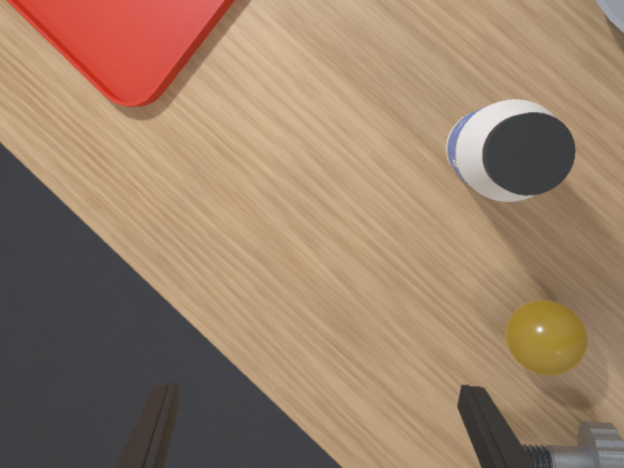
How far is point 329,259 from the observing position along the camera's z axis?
350 millimetres

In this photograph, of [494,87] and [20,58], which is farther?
[20,58]

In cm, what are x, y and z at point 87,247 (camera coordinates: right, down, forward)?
(-51.6, 3.0, 119.0)

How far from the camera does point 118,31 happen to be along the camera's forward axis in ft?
1.134

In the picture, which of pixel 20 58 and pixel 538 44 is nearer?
pixel 538 44

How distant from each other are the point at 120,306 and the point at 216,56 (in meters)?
0.983

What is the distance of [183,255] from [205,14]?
16.1 cm

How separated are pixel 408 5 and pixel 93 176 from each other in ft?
0.787

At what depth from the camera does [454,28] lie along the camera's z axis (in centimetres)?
31.1

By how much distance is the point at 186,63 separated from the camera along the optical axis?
344 millimetres

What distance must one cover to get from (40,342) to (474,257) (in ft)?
4.026

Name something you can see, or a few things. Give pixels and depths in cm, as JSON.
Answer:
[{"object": "ball", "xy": [546, 337], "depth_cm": 29.3}, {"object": "bolt", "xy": [591, 452], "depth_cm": 31.3}, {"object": "bottle", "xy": [511, 150], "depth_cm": 19.6}]

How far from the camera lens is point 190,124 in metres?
0.351

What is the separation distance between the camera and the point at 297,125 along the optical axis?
338 millimetres

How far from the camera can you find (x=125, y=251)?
377mm

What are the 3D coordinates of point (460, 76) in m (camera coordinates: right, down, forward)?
(0.087, -0.093, 0.316)

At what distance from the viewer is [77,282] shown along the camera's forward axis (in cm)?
121.1
